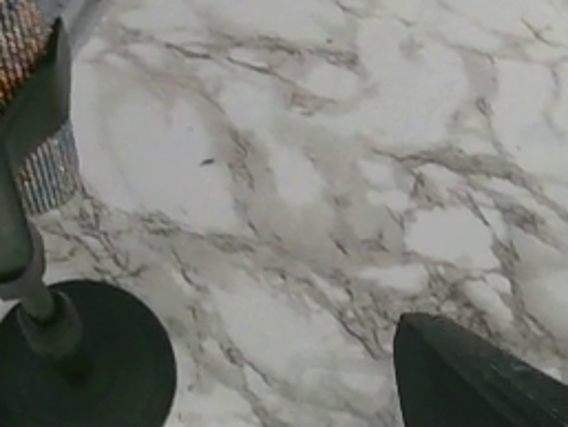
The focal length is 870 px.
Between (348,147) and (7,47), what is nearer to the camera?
(7,47)

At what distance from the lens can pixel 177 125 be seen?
1.794ft

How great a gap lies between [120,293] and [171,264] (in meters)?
0.036

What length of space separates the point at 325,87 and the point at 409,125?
0.193ft

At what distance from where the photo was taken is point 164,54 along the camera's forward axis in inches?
22.21

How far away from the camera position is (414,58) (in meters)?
0.586

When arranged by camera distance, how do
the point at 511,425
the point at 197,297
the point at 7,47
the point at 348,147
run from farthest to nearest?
the point at 348,147, the point at 197,297, the point at 7,47, the point at 511,425

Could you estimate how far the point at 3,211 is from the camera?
0.708 ft

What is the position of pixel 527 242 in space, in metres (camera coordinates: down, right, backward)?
(0.018, 0.147, -0.549)

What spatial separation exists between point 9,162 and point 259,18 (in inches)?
14.86

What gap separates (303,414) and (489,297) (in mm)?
134

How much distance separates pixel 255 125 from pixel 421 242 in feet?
0.414

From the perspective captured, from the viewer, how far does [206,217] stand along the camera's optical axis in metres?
0.527

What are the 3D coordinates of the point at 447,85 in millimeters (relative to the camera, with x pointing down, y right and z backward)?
(-84, 105, -582)

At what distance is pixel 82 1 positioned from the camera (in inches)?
22.86

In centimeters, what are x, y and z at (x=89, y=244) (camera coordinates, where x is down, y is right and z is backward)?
(1.9, -11.7, -51.2)

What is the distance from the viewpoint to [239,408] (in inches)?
19.27

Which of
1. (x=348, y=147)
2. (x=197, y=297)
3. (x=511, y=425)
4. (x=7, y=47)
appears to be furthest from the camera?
(x=348, y=147)

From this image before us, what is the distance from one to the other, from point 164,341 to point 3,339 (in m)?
0.093

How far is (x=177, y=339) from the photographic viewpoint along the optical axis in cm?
49.9

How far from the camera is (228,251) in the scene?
20.54 inches

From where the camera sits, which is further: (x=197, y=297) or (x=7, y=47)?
(x=197, y=297)
